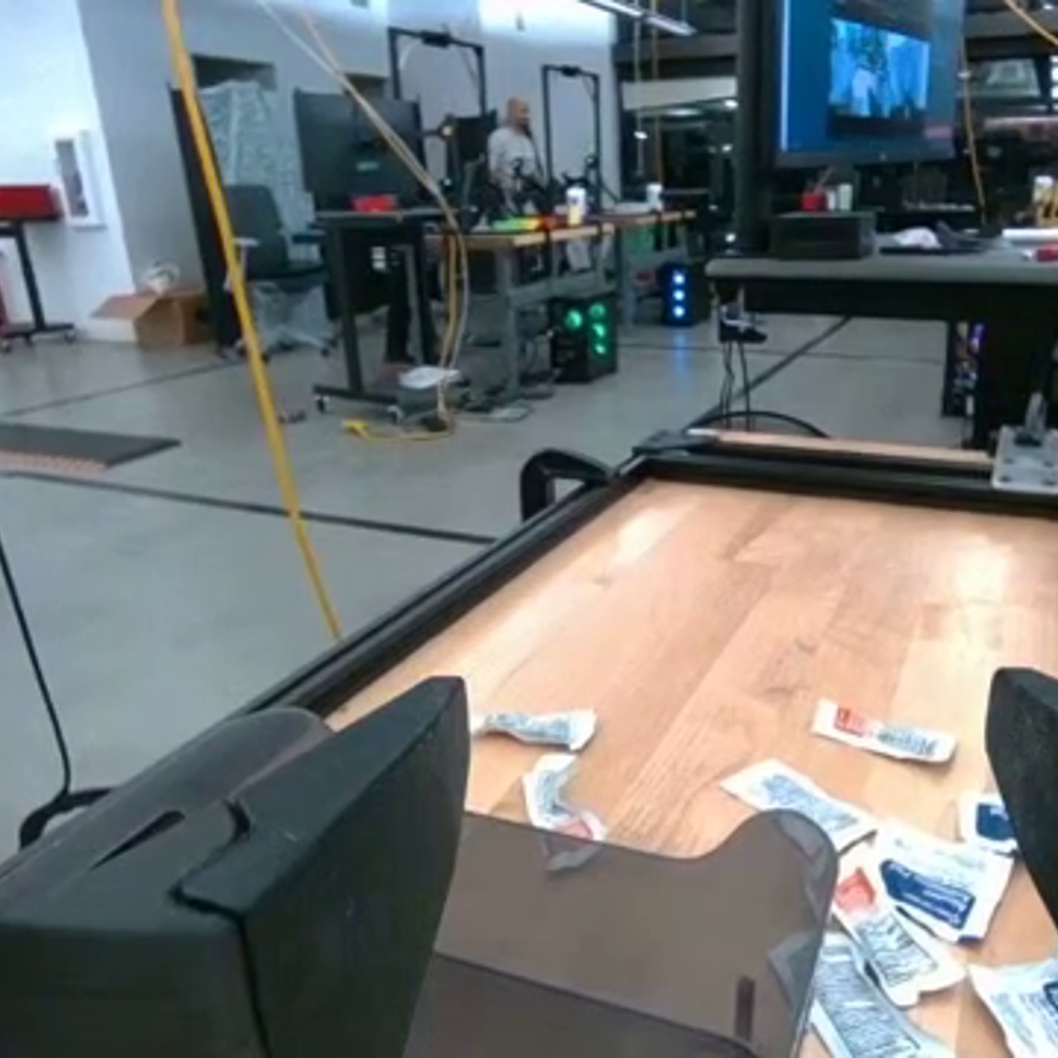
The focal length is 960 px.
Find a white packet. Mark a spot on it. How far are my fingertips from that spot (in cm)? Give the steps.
Where the fingertips would meet: at (722, 705), depth ≈ 11.0 cm
White packet: at (774, 789), depth ≈ 39.6 cm
Ahead = object depth - fingertip depth = 39.6 - 11.0 = 28.6 cm
Right of the fingertips ≈ 4.8 cm
Down from the fingertips ≈ 8.5 cm
Distance = √(ahead² + right² + down²) = √(28.6² + 4.8² + 8.5²) = 30.2 cm
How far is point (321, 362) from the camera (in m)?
5.297
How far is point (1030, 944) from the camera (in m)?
0.313
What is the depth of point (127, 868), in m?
0.064
